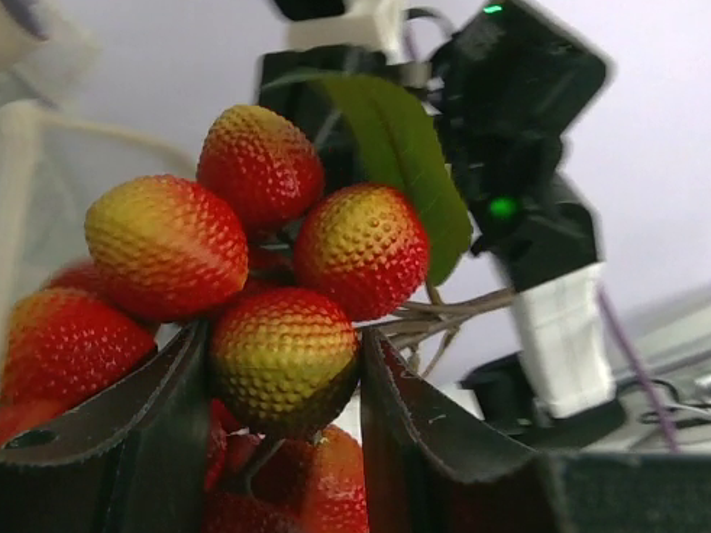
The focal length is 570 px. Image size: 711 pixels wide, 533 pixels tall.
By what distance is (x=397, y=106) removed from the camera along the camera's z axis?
0.15 meters

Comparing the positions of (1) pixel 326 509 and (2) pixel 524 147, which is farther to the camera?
(2) pixel 524 147

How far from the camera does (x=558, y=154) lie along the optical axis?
0.31 m

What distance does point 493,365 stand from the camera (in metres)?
0.54

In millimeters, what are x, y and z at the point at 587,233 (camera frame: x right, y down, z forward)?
(132, -19, 334)

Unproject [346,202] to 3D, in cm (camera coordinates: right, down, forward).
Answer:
(-0.2, -1.7, 14.6)

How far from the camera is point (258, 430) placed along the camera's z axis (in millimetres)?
128

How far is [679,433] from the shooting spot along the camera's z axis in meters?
0.63

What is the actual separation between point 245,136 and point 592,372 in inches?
15.35

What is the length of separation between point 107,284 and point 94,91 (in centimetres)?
63.7

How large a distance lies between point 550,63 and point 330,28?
0.338 ft

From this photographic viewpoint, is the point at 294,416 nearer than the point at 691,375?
Yes

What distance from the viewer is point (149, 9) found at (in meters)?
0.64

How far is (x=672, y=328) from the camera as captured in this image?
2.779 ft

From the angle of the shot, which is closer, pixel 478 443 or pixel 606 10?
pixel 478 443

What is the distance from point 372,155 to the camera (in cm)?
15.7

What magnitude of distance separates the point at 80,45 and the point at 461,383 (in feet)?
1.59

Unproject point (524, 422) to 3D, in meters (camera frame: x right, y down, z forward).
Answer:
(0.144, 0.133, 0.493)

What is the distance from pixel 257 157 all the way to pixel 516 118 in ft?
0.58

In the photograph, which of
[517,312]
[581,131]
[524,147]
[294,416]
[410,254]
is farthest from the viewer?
[581,131]

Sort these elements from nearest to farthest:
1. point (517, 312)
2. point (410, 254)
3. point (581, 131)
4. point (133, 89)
point (410, 254) → point (517, 312) → point (133, 89) → point (581, 131)

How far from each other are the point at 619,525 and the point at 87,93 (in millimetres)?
760

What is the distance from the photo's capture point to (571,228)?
32.5 cm
